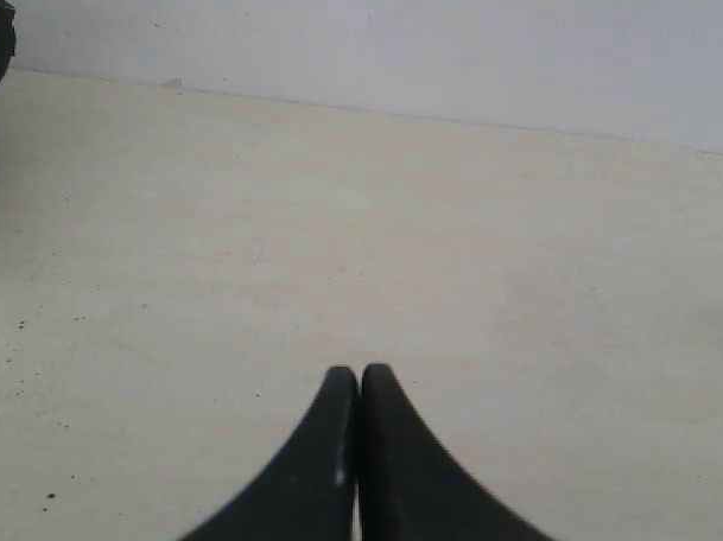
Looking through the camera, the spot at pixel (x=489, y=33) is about 62.6 cm away.
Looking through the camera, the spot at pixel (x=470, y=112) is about 68.4 cm away.
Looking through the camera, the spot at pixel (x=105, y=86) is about 66.5 cm away.
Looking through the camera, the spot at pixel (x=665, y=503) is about 31.0 cm away.
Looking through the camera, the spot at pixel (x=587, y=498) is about 30.7 cm away.
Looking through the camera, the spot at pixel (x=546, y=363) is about 38.3 cm away.
